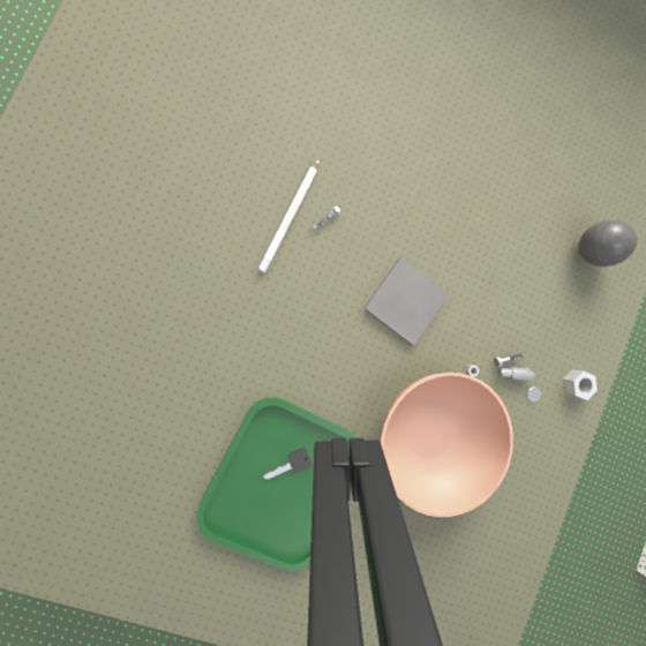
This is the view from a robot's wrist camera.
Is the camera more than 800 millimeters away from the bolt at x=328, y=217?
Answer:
No
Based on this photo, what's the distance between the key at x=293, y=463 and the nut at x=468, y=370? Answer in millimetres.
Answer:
233
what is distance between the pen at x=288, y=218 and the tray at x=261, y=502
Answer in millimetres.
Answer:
311
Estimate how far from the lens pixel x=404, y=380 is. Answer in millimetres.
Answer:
418
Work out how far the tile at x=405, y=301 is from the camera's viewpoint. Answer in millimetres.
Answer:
411
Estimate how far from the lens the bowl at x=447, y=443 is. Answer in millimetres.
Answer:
423
